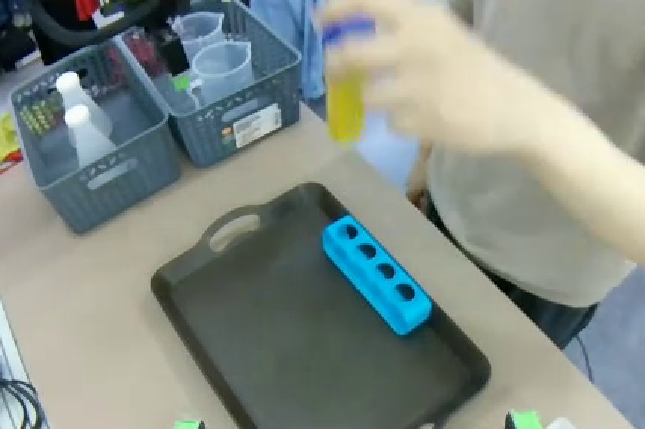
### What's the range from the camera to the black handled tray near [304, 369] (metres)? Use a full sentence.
The black handled tray near [304, 369] lies at roughly 0.670 metres from the camera.

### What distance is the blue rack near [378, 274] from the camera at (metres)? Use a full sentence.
Relative to the camera, the blue rack near [378, 274] sits at a depth of 0.671 metres.

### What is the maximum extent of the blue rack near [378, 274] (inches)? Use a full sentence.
The longest visible dimension of the blue rack near [378, 274] is 7.0 inches.

